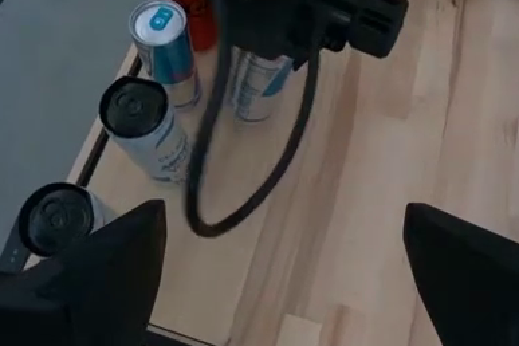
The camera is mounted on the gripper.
Along the gripper's pointing direction, the shelf board @ column 244, row 152 lies ahead of the fingertips by 36.6 cm.
Along the gripper's pointing direction, the blue can @ column 161, row 39 lies ahead of the fingertips by 30.4 cm.
Relative to where the gripper currently aims, the blue can @ column 161, row 39 lies 9.8 cm left and 1.6 cm up.
The off-center distance of the shelf board @ column 244, row 152 from the gripper centerline is 2.6 cm left.
